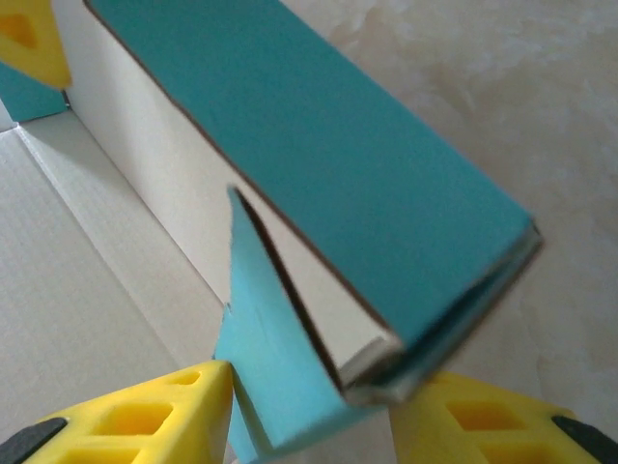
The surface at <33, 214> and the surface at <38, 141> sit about 0.042 metres from each other.
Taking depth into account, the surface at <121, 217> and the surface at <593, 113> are 0.266 metres apart.
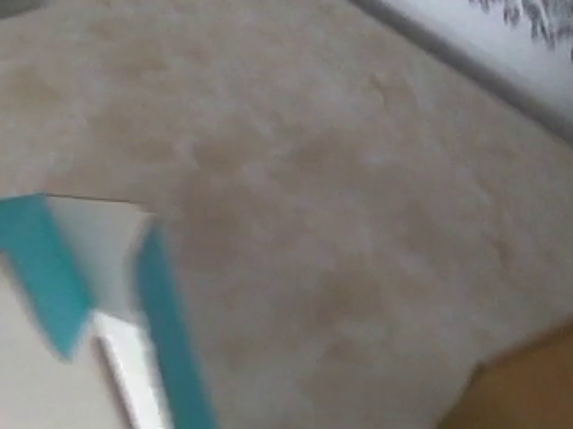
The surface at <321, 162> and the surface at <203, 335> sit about 0.154 metres from each other.
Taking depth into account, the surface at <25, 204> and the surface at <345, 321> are 0.228 metres apart.
